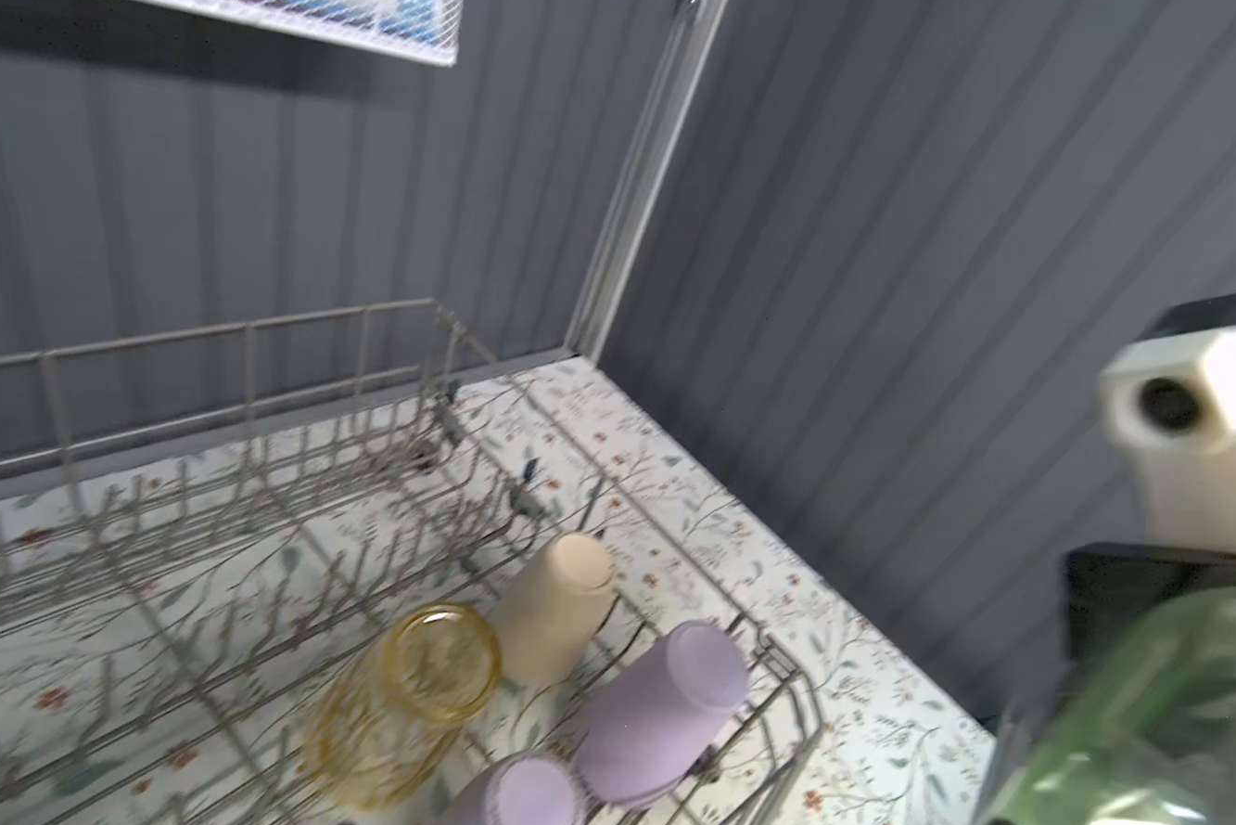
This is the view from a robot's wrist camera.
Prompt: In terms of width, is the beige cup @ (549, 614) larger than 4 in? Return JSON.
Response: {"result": false}

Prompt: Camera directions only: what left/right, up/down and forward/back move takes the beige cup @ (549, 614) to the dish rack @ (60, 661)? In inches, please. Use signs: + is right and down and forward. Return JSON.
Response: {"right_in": -12, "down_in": 1, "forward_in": -1}

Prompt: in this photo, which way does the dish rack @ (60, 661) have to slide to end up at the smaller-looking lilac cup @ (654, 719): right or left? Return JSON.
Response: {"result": "right"}

